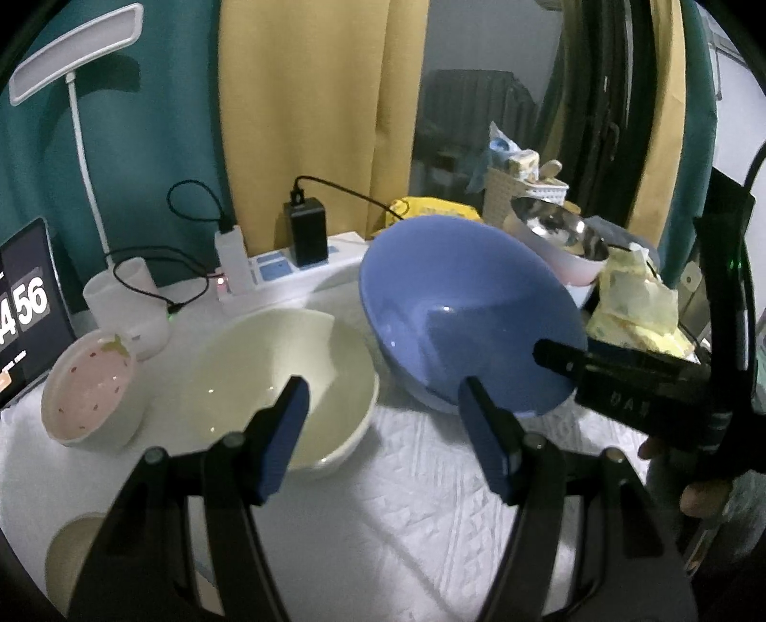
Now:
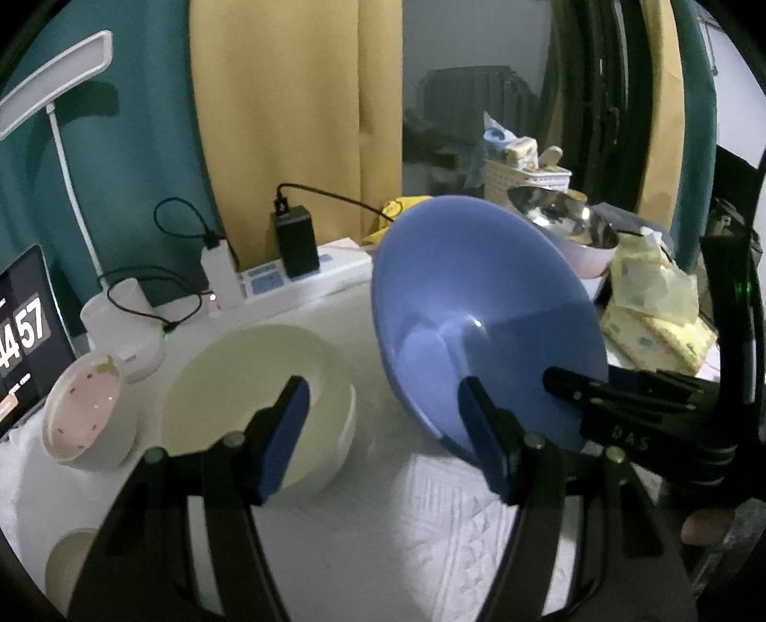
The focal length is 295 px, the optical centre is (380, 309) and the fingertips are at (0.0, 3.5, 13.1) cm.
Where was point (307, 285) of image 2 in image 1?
[315, 275]
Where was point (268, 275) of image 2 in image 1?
[277, 262]
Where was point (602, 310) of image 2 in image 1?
[588, 317]
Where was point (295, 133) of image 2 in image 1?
[315, 128]
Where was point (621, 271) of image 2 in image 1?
[609, 281]
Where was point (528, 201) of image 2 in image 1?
[529, 211]
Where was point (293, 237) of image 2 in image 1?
[304, 228]
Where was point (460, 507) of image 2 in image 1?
[462, 484]
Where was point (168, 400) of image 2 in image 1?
[175, 382]
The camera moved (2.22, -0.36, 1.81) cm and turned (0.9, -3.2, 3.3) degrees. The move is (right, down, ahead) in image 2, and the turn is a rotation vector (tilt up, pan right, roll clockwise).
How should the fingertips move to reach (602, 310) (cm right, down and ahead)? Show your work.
In image 1: (588, 317)
Lens distortion: too large to triangulate
Estimated depth ≈ 24.8 cm
Right of the camera ≈ 23.5 cm
Down from the camera ≈ 0.2 cm
Offset = (right, down, depth) − fingertips = (23.5, 0.2, 24.8) − (0.0, 3.5, 13.1) = (23.5, -3.3, 11.7) cm
Is that point where the fingertips would close? no
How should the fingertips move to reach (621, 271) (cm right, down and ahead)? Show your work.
In image 1: (609, 281)
Lens distortion: too large to triangulate
Estimated depth ≈ 18.4 cm
Right of the camera ≈ 20.2 cm
Down from the camera ≈ -3.2 cm
Offset = (right, down, depth) − fingertips = (20.2, -3.2, 18.4) − (0.0, 3.5, 13.1) = (20.2, -6.7, 5.3) cm
Is that point where the fingertips would close? no
